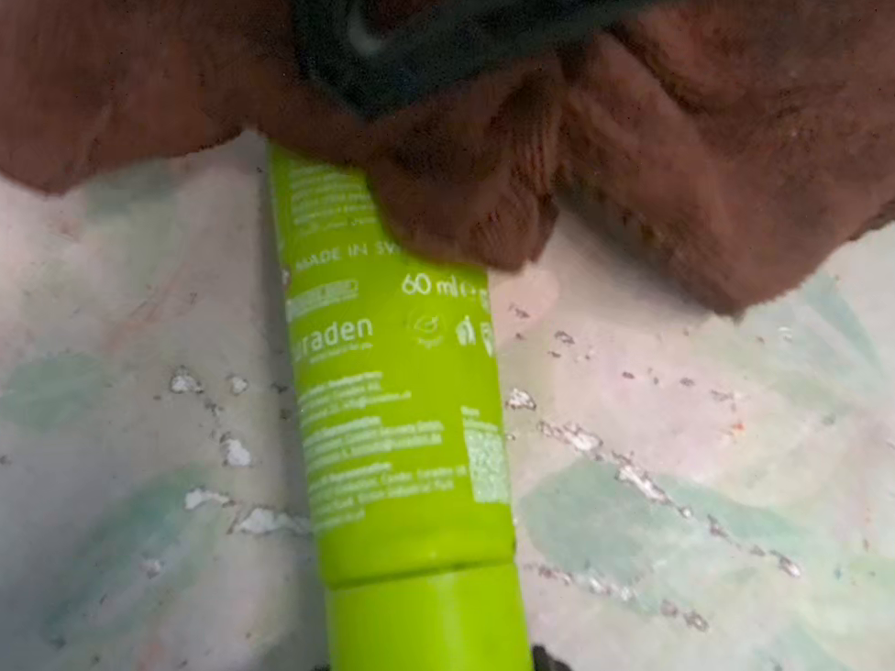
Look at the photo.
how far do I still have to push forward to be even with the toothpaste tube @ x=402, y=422 ~0.9 cm
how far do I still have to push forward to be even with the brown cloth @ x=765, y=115 ~4.7 cm
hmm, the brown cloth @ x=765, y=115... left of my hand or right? Right
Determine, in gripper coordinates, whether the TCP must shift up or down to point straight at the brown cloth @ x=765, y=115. Up
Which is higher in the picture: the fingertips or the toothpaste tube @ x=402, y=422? The toothpaste tube @ x=402, y=422
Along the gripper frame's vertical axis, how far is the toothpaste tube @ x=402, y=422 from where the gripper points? Up 3.6 cm
